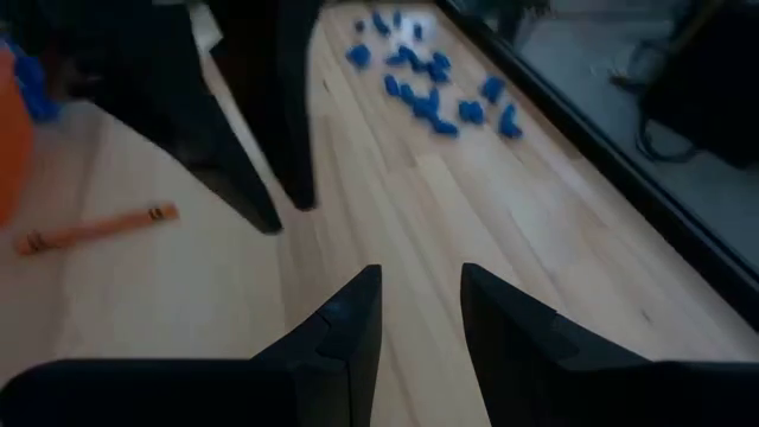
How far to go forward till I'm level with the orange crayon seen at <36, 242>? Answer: 10.0 cm or so.
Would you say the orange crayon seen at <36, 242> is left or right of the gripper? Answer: Left, no doubt.
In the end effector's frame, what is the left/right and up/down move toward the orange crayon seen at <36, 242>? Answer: You'd move 20.8 cm to the left and 3.4 cm down.
